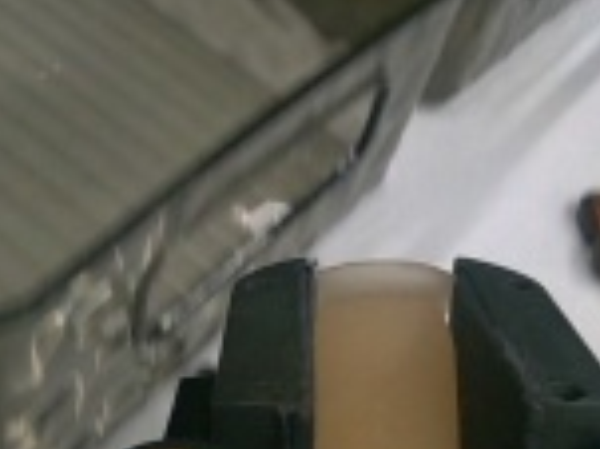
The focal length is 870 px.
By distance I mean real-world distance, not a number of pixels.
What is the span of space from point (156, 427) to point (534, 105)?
18.3 centimetres

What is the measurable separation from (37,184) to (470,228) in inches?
4.98

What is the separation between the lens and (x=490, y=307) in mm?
87

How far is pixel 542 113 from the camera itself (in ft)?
1.002

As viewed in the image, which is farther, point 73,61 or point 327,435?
point 73,61

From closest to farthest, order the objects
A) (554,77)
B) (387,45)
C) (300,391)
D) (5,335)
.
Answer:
1. (300,391)
2. (5,335)
3. (387,45)
4. (554,77)

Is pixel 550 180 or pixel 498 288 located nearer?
pixel 498 288

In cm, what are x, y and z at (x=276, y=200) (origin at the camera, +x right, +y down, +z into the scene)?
(-0.5, -0.5, 19.7)

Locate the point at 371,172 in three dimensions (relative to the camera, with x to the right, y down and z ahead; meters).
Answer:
(0.020, -0.014, 0.244)

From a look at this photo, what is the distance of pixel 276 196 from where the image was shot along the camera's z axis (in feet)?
0.644

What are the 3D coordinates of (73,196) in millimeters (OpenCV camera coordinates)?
(-61, -7, 234)

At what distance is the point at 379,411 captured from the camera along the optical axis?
83 mm

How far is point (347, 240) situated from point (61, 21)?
0.115 meters

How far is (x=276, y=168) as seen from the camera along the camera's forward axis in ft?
0.593

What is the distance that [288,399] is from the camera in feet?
0.236

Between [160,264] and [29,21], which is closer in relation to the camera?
[160,264]

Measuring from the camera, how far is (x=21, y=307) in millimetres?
122

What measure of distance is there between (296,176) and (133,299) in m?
0.059

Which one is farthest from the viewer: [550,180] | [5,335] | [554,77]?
[554,77]

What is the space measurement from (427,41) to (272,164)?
5.9cm

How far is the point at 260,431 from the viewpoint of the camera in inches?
2.82

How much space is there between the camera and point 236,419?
72mm
